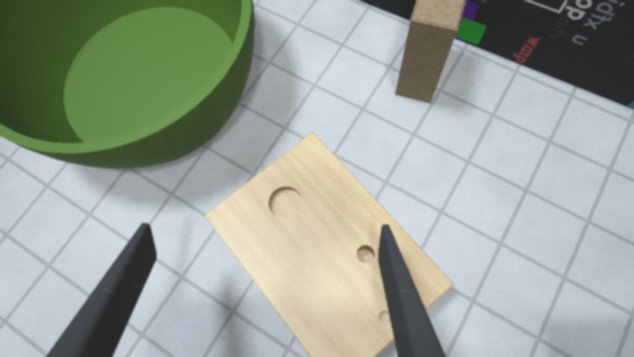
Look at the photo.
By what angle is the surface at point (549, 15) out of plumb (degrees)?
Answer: 0
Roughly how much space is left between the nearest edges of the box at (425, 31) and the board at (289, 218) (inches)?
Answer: 1.8
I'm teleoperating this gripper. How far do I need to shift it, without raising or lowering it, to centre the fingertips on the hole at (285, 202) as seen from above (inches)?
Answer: 0.8
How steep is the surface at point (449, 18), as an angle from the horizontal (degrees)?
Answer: 0
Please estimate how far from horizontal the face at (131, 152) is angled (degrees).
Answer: 84
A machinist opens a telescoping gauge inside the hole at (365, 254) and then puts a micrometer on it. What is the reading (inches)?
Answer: 0.3
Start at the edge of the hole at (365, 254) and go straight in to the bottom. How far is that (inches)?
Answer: 0.4
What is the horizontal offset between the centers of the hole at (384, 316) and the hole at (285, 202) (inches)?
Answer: 2.3
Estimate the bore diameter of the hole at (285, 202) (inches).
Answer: 0.5
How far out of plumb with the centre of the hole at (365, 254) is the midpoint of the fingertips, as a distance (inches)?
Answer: 1.3
